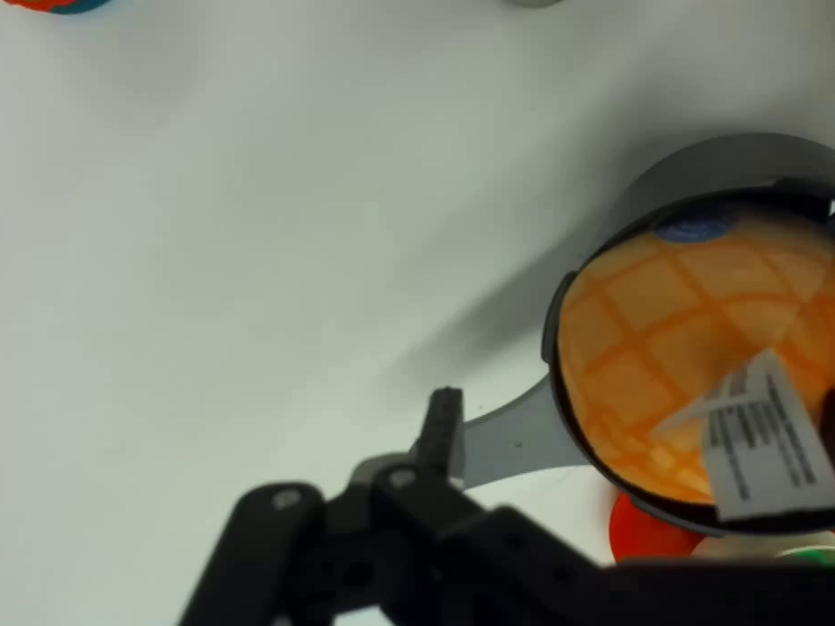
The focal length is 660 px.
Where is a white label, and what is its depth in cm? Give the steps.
Position in the image: (763, 451)
Opposite edges: (712, 490), (811, 423)
Apparent size = sqrt((811 - 712)^2 + (490 - 423)^2) = 120 px
Real size: about 2.1 cm
Depth = focal length * real size / apparent size = 660 * 2.1 / 120 = 11.6 cm
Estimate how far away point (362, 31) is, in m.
0.26
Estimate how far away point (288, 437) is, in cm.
34.0
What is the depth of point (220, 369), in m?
0.33
